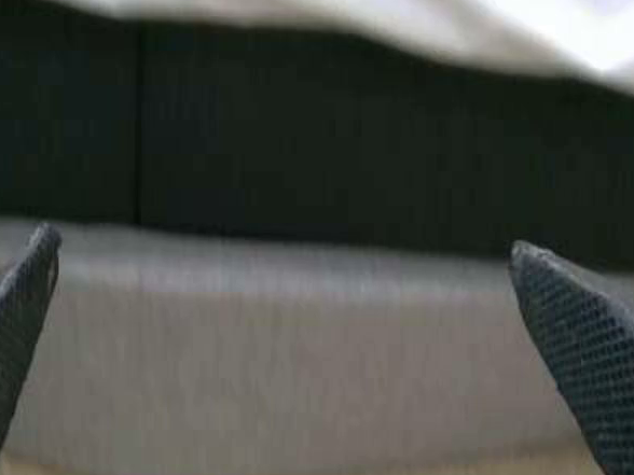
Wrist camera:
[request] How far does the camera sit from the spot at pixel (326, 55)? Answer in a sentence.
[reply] In this image, the depth of the spot at pixel (326, 55) is roughly 0.355 meters.
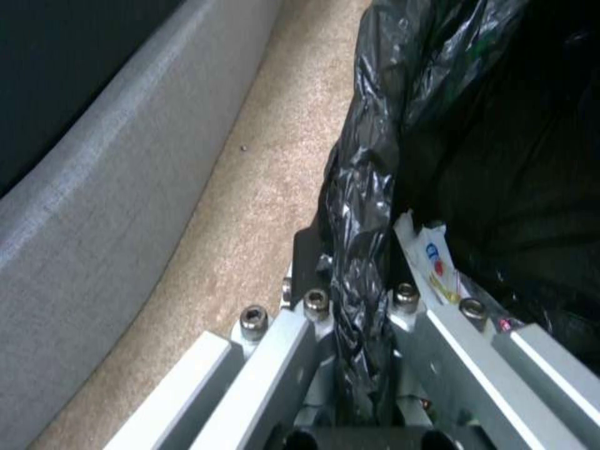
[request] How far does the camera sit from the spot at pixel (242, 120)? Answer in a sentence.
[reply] In this image, the depth of the spot at pixel (242, 120) is roughly 0.547 meters.
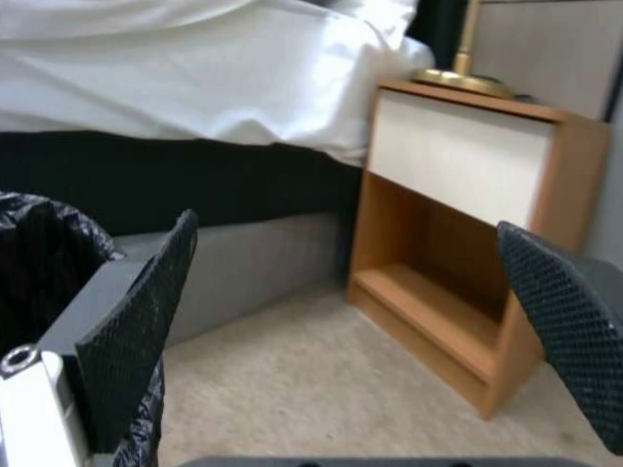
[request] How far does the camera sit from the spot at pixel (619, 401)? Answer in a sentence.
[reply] In this image, the depth of the spot at pixel (619, 401) is roughly 0.071 meters.
